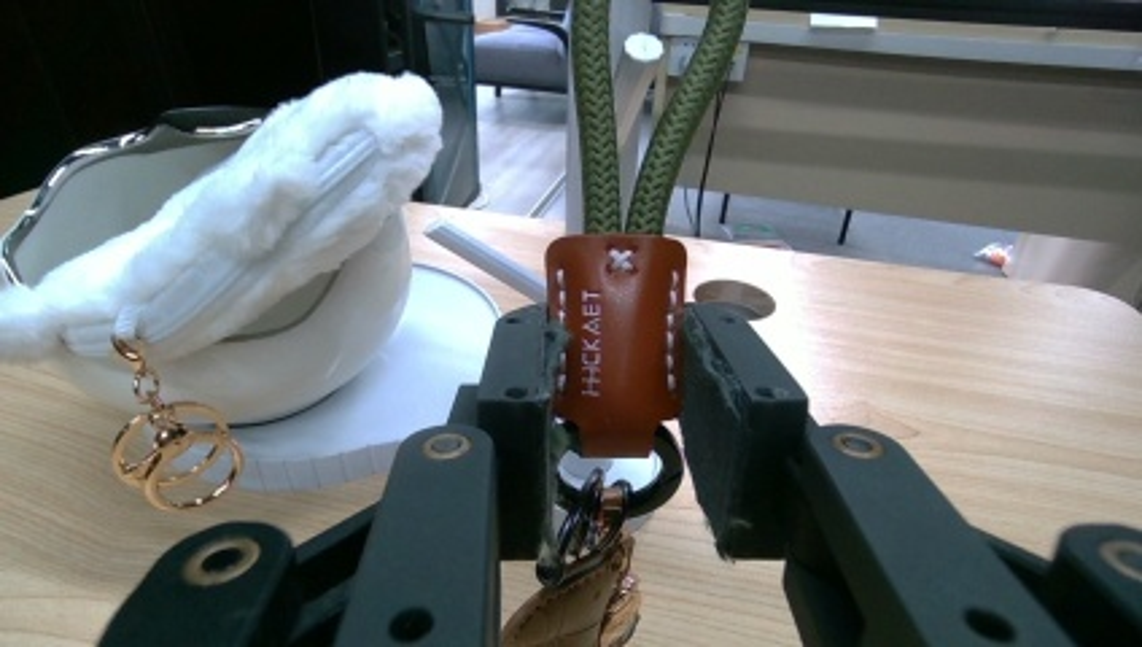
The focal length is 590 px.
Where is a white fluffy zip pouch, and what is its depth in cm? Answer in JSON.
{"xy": [235, 270], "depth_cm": 15.0}
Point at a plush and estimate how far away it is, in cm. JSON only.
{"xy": [262, 225], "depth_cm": 14.4}
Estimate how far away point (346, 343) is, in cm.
21.4
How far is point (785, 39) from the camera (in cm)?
122.0
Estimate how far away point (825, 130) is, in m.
1.335
